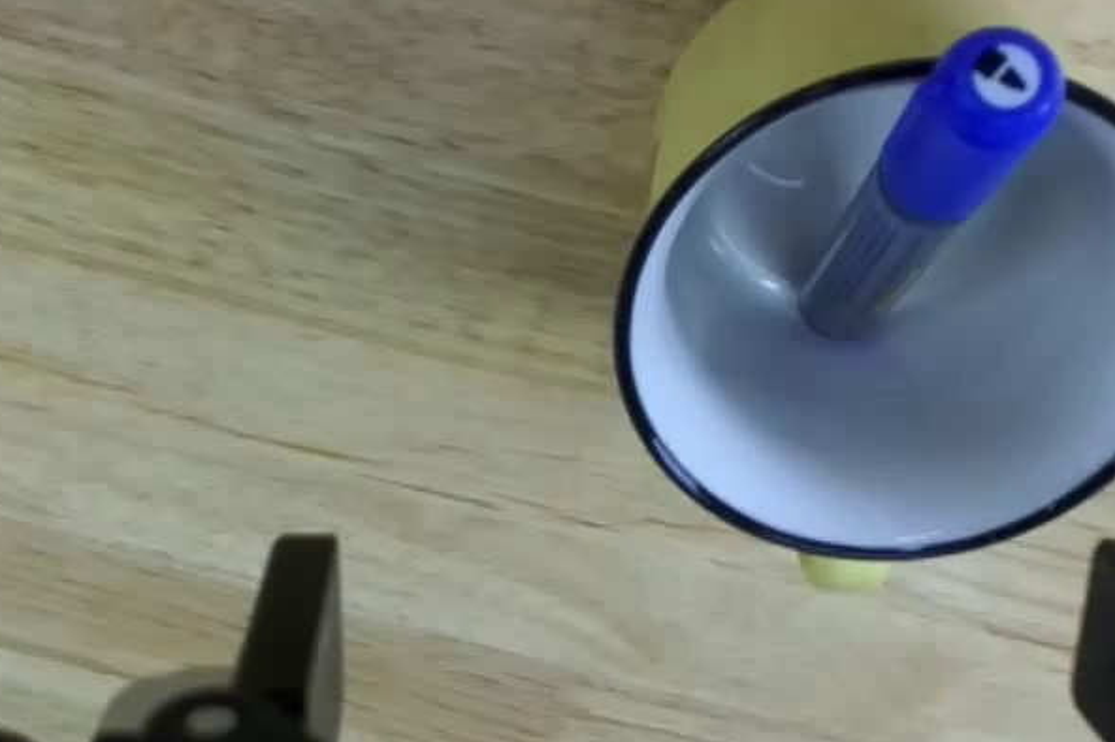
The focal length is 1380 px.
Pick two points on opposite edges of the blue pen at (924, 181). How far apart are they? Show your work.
Actual size: about 1.6 cm
Edges: (884, 148), (966, 217)
Size in the image = sqrt((966 - 884)^2 + (217 - 148)^2) = 107 px
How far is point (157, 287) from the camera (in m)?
0.348
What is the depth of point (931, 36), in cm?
21.8
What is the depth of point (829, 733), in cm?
40.6
